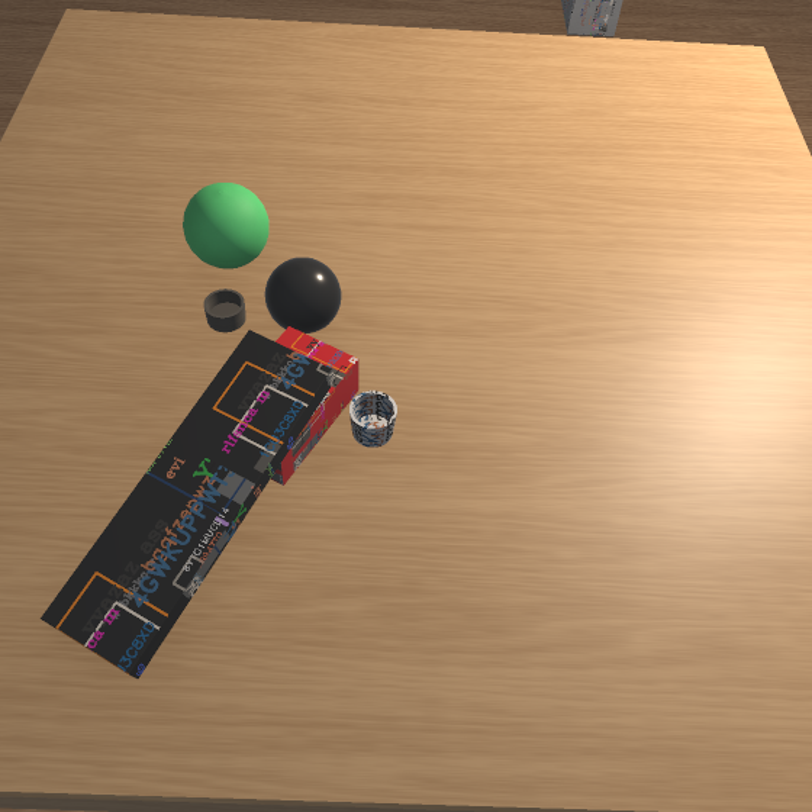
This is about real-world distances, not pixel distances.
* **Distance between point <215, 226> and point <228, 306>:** 6 cm
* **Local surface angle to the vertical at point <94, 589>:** 77 deg
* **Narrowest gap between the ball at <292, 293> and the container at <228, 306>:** 2 cm
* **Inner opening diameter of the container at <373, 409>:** 3 cm
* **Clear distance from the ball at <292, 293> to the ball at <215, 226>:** 3 cm
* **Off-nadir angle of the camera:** 38 deg
